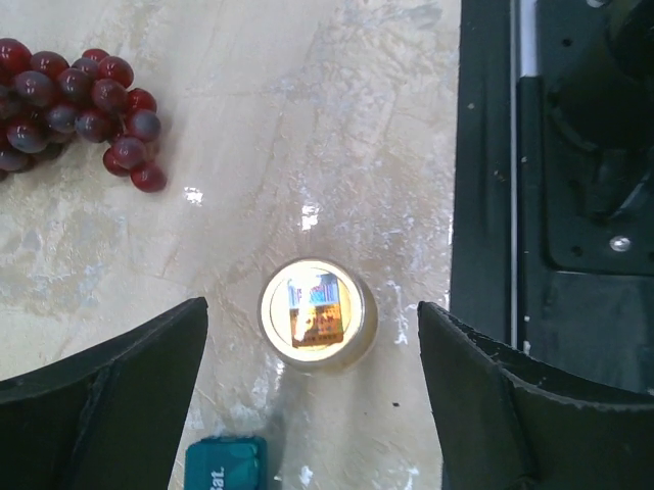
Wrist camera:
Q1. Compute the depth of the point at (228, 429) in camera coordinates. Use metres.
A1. Somewhere near 0.222 metres.

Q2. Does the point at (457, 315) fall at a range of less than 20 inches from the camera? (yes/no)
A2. yes

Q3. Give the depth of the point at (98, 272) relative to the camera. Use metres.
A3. The point at (98, 272) sits about 0.255 metres away.

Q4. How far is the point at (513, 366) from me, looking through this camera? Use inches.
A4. Estimated at 3.5 inches.

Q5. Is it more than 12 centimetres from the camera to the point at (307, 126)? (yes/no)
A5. yes

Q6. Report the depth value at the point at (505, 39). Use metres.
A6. 0.277 metres.

